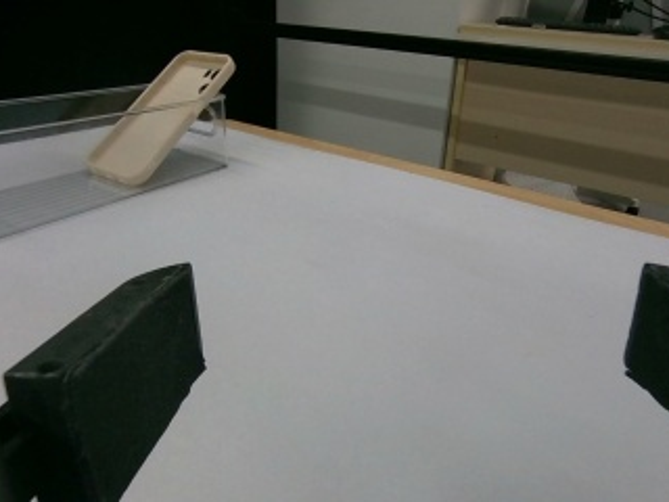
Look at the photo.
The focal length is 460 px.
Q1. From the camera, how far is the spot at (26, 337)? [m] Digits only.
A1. 0.25

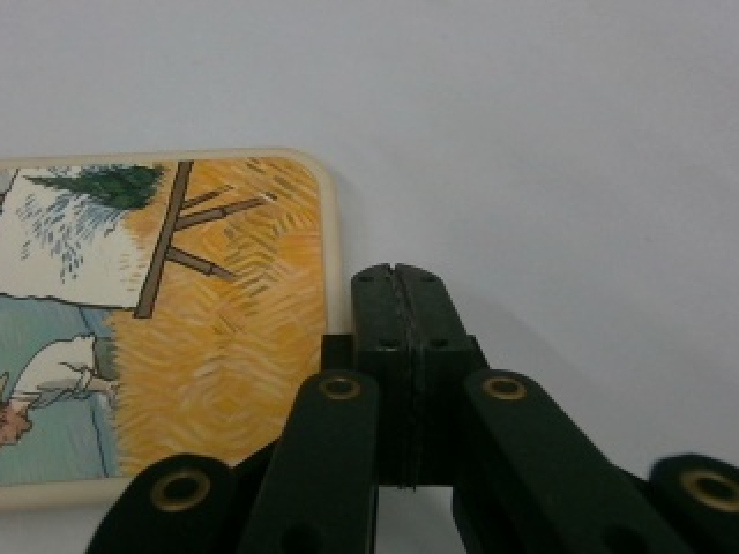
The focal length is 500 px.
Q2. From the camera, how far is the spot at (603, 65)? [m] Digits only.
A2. 0.16

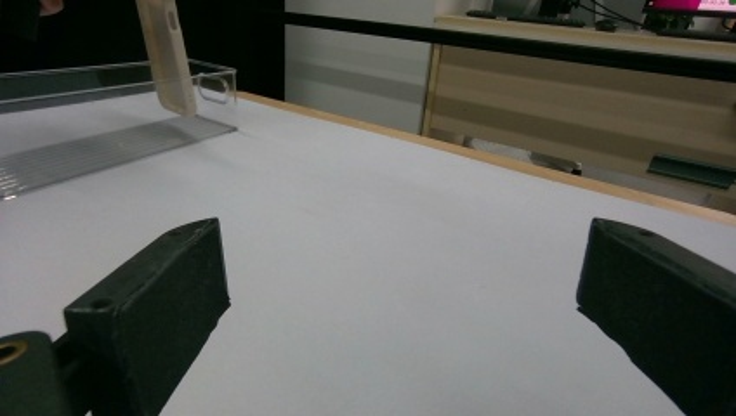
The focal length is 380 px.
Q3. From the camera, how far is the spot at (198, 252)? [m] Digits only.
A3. 0.08

